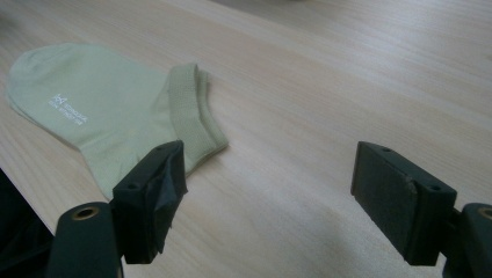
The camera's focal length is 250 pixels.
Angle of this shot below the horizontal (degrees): 57°
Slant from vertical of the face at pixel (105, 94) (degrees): 90°
